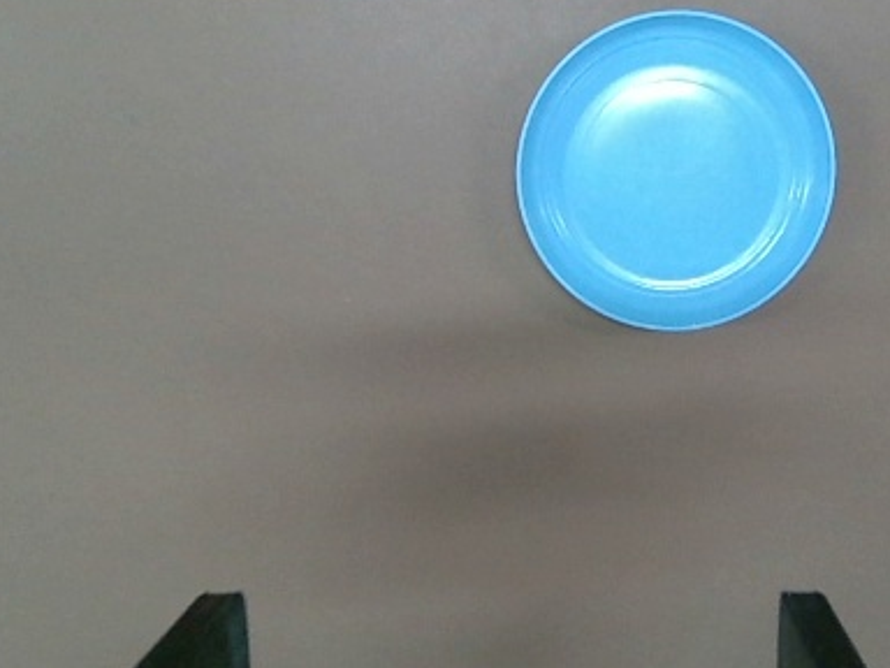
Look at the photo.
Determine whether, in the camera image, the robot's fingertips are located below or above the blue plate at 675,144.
below
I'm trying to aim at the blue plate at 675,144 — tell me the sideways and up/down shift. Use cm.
7.4 to the right; 10.7 up
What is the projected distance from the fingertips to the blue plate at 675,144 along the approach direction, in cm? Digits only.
41.4
